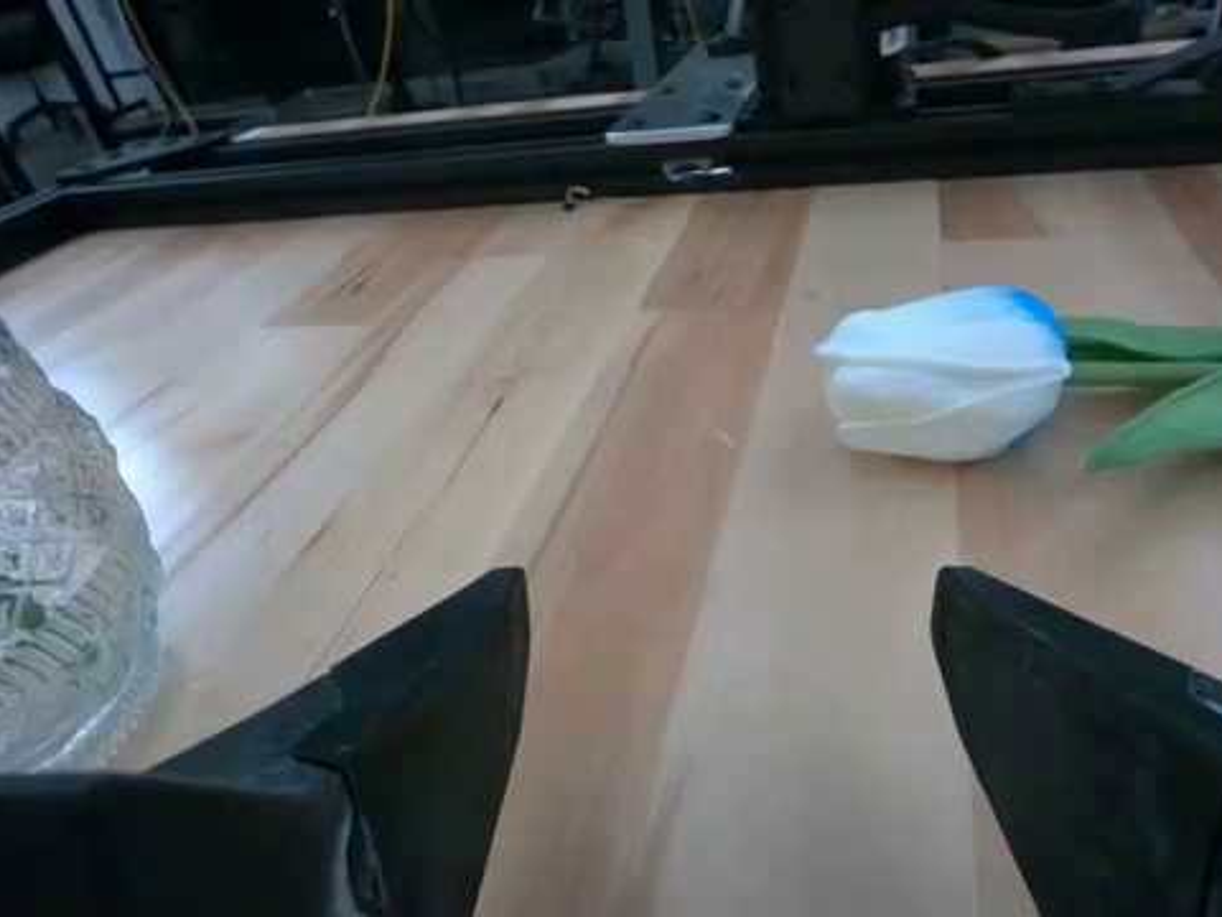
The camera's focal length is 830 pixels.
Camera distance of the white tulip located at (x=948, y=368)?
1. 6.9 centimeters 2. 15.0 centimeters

2

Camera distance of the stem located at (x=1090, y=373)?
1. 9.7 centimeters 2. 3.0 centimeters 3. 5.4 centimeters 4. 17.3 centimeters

4

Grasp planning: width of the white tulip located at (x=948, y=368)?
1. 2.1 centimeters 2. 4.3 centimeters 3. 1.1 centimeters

2

